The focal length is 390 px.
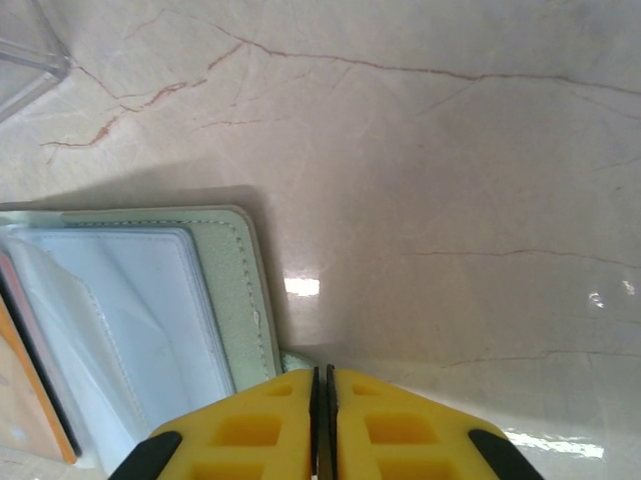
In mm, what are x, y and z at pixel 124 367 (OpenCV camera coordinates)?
(-62, 41, 126)

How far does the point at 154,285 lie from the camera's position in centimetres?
10.8

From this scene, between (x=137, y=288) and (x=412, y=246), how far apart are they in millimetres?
77

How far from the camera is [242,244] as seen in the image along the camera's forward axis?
0.09 m

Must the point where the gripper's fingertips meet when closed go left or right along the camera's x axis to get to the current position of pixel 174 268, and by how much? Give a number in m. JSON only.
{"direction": "left", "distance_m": 0.038}

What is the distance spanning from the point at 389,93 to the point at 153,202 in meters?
0.07

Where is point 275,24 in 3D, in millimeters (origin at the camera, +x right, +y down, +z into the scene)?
(-8, -42, 75)

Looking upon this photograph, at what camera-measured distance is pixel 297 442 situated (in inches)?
2.39

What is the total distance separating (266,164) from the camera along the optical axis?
0.284ft

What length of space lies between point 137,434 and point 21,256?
0.07 m

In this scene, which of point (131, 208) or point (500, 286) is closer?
point (500, 286)

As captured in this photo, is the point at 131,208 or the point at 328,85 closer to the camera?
the point at 328,85

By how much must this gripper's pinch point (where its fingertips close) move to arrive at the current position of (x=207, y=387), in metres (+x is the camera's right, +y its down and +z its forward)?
(-0.033, 0.008, 0.023)

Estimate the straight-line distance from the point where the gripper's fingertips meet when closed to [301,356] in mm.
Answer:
13

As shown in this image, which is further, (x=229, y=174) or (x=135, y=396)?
(x=135, y=396)

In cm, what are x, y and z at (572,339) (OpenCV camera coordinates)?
(5.2, 2.0, 7.8)

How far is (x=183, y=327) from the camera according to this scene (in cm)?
11.0

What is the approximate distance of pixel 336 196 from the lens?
0.08 m

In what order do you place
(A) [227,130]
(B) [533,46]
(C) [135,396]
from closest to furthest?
(B) [533,46] < (A) [227,130] < (C) [135,396]

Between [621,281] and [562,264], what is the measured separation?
0.033 feet

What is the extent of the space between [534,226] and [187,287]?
0.270 ft

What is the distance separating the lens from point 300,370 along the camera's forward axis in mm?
86

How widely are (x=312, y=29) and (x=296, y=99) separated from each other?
0.01m

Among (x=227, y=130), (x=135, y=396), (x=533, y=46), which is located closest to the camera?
(x=533, y=46)

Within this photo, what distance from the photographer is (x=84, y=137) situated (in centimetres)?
10.1

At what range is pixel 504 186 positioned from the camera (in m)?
0.07

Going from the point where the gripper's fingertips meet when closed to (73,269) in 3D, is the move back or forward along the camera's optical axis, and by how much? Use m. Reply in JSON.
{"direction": "forward", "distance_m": 0.024}
